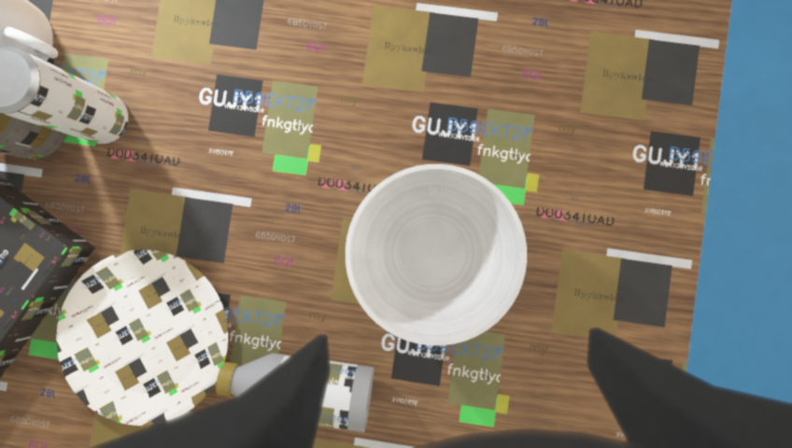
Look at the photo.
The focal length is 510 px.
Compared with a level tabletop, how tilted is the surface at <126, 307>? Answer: 0 degrees
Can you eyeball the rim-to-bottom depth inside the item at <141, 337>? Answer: 10 millimetres
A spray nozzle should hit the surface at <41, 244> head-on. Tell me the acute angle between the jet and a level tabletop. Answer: 90 degrees
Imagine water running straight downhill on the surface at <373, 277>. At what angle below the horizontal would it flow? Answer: 59 degrees
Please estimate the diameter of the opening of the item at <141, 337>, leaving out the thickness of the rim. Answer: 165 millimetres
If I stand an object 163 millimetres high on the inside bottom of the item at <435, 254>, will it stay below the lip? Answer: no
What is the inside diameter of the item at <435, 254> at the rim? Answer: 146 millimetres
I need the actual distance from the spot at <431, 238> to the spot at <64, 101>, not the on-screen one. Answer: 346 millimetres
